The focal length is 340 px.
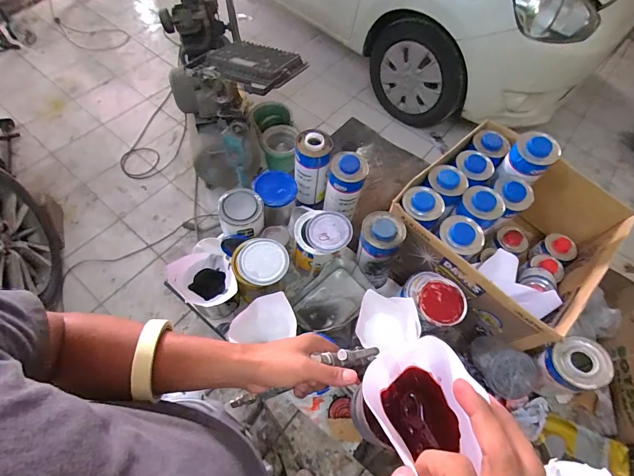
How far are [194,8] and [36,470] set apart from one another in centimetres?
179.7

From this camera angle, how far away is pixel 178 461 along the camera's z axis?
0.966 ft

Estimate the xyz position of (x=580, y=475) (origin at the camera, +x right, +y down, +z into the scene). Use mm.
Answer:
(330, 297, 428)

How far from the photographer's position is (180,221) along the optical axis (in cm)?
172.2

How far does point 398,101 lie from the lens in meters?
2.190

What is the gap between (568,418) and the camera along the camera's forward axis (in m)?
0.700

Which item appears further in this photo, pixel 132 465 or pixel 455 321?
pixel 455 321

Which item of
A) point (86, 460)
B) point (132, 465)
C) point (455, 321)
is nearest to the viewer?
point (86, 460)

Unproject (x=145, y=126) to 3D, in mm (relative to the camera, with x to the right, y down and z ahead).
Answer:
(-1165, -756, 2312)

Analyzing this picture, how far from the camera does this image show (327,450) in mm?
1252

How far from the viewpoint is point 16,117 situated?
210.2 cm

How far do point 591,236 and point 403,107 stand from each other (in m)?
1.616

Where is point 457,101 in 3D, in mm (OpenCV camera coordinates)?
(801, -776, 1945)

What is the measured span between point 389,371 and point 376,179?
0.765 metres

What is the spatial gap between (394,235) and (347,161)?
0.645 ft

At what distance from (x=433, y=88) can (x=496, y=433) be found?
2.076 meters

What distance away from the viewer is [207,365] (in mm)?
382

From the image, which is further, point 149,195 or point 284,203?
point 149,195

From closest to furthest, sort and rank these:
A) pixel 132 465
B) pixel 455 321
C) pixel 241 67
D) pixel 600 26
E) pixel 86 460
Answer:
1. pixel 86 460
2. pixel 132 465
3. pixel 455 321
4. pixel 241 67
5. pixel 600 26

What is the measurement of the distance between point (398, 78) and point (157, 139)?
1.580 metres

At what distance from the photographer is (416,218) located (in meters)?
0.681

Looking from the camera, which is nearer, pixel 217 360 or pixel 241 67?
pixel 217 360

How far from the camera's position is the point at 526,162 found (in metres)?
0.731
